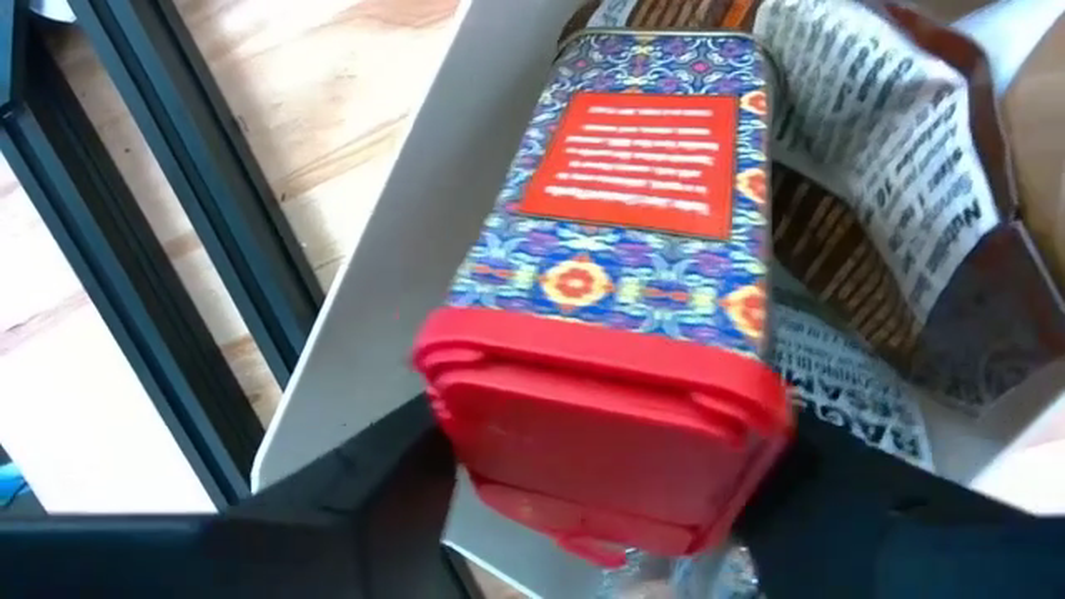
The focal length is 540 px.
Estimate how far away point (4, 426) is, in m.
0.247
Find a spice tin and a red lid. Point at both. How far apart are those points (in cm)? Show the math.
Spice tin: at (593, 348), depth: about 6.3 cm
Red lid: at (604, 393), depth: about 6.3 cm
Gap in the image plane: about 0.5 cm
Depth gap = 6.3 - 6.3 = 0.0 cm
Straight-line distance = sqrt(gap in the image plane^2 + depth gap^2) = sqrt(0.5^2 + 0.0^2) = 0.5 cm
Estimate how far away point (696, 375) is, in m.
0.059
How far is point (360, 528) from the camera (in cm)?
6.1
